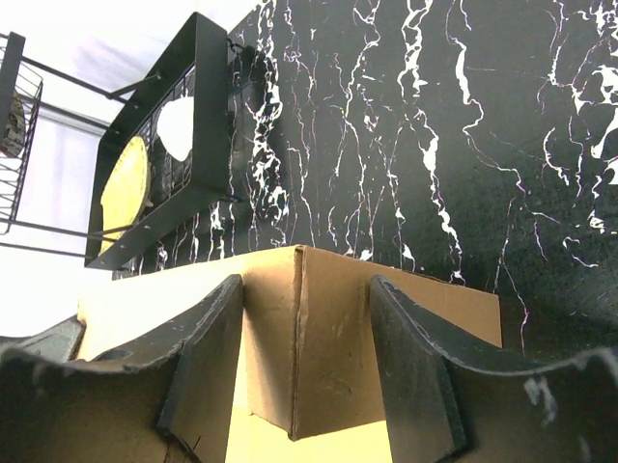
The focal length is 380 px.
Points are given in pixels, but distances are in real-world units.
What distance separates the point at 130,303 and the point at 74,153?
2.425ft

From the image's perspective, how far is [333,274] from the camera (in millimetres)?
137

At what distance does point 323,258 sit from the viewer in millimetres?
134

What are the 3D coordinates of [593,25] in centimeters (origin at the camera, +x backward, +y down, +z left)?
(-23.8, -13.3, -17.8)

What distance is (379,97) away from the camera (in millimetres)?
353

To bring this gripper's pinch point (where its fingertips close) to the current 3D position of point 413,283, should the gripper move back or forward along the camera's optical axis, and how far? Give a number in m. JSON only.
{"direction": "forward", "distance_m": 0.026}

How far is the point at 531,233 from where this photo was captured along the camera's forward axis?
24.1cm

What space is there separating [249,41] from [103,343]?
1.534 ft

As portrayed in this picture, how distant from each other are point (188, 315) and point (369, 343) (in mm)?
73

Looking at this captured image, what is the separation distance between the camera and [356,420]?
0.447ft

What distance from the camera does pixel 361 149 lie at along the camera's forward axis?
1.170 feet

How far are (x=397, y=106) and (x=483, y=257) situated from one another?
6.17 inches

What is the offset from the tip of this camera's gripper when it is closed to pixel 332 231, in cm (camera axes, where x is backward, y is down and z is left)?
(-21.6, -2.4, -2.1)

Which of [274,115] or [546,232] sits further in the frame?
[274,115]

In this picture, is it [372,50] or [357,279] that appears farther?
[372,50]

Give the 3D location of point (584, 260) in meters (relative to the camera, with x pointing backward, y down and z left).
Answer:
(-0.219, 0.015, -0.159)

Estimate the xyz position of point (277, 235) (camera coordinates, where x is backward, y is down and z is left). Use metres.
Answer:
(-0.422, 0.000, 0.039)

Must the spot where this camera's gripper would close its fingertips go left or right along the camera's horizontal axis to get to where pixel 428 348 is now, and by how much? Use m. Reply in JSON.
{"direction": "right", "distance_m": 0.026}

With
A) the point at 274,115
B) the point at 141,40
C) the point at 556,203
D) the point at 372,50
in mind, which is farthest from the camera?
the point at 141,40

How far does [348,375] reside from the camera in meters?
0.14

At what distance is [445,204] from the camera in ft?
0.94

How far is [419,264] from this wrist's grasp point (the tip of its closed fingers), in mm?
167

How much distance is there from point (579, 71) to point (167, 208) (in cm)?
43.9

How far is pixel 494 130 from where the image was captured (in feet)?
0.89

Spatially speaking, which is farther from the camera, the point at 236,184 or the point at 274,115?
the point at 236,184

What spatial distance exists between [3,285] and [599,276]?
0.85 meters

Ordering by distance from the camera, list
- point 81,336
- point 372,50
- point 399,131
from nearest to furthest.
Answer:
point 81,336
point 399,131
point 372,50
